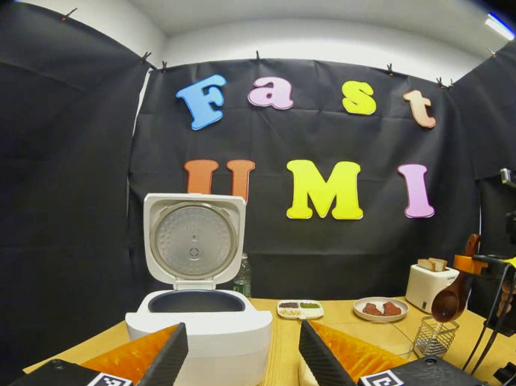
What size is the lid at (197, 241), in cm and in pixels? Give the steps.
Real size ≈ 22.2 cm
Opposite edges: (144, 241), (242, 241)
Apparent size = 242 - 144 = 98 px
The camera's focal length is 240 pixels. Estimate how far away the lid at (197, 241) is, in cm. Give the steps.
Distance from the camera = focal length * real size / apparent size = 240 * 22.2 / 98 = 54.4 cm
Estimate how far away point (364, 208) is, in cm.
101.6
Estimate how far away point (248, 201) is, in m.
1.083
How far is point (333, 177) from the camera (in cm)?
105.2
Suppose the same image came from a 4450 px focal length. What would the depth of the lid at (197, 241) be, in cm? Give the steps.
Distance from the camera = focal length * real size / apparent size = 4450 * 22.2 / 98 = 1008.1 cm
